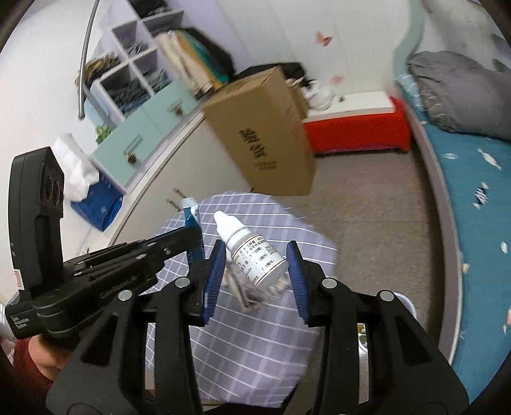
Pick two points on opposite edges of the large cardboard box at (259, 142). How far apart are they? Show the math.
True size: about 51.6 cm
Endpoints: (230, 154), (302, 125)
Size in pixels = sqrt((302 - 230)^2 + (154 - 125)^2) = 78 px
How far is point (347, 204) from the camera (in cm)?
117.9
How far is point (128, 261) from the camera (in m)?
0.09
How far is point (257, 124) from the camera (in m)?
1.05
